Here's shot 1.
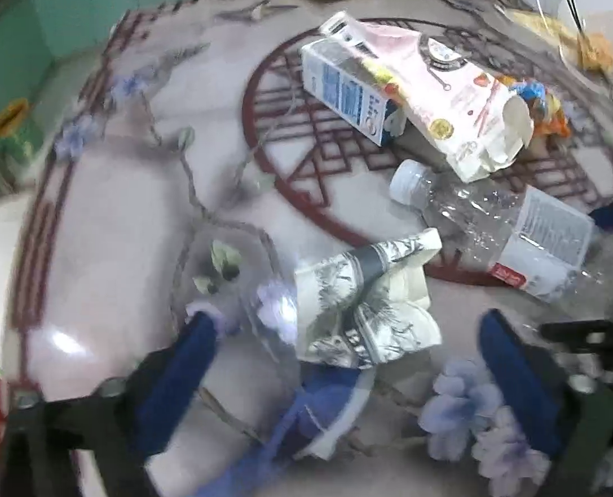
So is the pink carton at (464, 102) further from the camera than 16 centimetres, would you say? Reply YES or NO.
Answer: YES
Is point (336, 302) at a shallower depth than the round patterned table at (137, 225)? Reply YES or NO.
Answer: YES
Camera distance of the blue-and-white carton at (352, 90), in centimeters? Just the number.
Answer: 26.5
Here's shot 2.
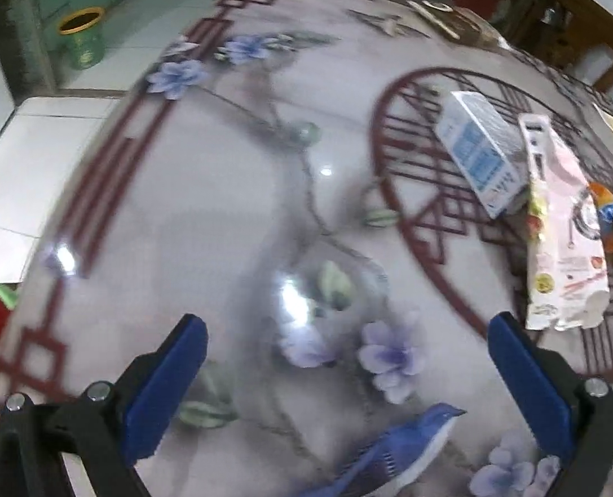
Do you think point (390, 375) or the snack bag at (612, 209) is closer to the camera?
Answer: point (390, 375)
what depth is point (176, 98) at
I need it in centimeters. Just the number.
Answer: 28.3
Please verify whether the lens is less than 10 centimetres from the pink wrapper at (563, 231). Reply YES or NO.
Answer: NO
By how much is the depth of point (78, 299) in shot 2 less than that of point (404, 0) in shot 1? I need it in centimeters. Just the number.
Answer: 29.3
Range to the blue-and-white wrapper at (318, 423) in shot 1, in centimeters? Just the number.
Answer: 17.9
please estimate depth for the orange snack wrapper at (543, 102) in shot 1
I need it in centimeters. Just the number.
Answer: 21.6
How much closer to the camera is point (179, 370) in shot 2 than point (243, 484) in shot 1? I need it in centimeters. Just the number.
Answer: 6.5
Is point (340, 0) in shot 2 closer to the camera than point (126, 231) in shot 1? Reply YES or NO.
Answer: NO
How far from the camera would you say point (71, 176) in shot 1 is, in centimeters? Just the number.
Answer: 28.1
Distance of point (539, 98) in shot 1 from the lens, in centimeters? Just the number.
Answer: 21.6
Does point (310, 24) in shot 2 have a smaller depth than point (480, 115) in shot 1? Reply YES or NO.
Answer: NO
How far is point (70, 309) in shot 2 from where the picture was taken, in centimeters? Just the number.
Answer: 18.3
